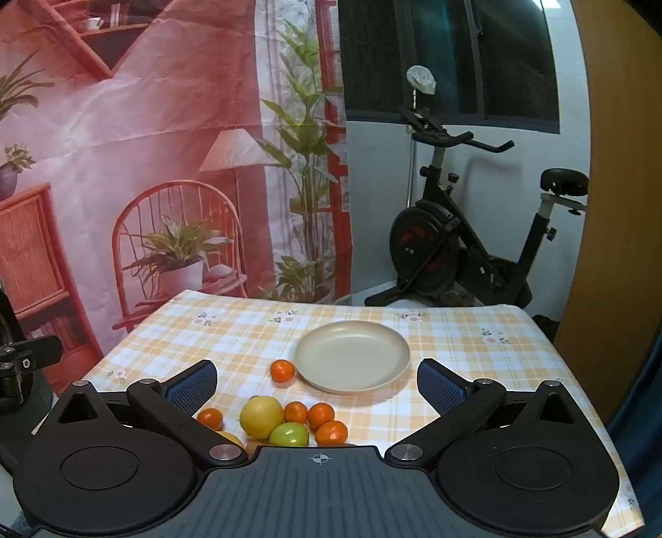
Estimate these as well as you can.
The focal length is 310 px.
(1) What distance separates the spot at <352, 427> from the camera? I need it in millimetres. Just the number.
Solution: 396
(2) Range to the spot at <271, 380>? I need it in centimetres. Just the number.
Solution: 49.5
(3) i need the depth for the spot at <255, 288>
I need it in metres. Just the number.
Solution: 1.058
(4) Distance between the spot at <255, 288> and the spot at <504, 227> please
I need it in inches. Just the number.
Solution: 48.5
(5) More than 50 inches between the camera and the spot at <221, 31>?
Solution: No.
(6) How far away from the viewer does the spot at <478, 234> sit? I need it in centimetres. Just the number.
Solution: 148.5
